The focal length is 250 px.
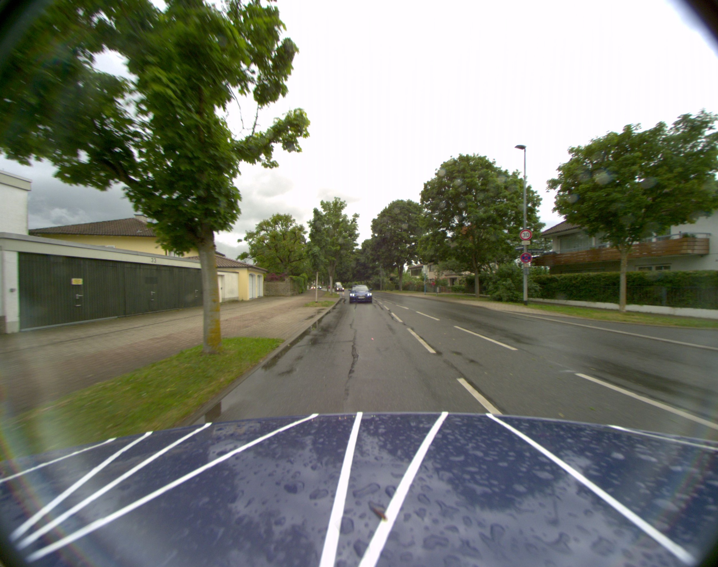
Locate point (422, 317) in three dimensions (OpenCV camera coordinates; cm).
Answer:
(279, 142, 1124)

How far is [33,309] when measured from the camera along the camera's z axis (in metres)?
7.58

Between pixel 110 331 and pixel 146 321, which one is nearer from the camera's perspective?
pixel 110 331

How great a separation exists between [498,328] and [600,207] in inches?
262

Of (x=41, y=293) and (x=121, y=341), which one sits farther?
(x=41, y=293)

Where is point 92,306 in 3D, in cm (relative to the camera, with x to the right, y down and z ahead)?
(-983, 72, 924)

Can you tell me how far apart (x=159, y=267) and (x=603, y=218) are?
2012 centimetres

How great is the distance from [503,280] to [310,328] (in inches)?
553

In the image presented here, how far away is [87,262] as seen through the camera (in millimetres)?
9161

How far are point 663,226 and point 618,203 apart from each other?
2708 mm

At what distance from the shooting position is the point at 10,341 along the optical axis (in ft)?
22.4

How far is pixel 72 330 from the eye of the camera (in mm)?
8228

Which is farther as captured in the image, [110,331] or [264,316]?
[264,316]

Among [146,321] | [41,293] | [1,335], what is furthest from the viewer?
[146,321]

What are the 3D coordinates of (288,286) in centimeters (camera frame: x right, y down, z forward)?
(-787, 3, 2753)

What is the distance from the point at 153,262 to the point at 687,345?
60.8ft

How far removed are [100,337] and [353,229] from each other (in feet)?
81.4

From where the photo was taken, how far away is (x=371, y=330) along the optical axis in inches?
348

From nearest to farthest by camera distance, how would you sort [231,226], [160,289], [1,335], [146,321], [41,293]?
[231,226], [1,335], [41,293], [146,321], [160,289]

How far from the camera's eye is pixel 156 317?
1149cm

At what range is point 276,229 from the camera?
115ft

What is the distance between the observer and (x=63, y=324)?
27.2 feet

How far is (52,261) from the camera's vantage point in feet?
26.4
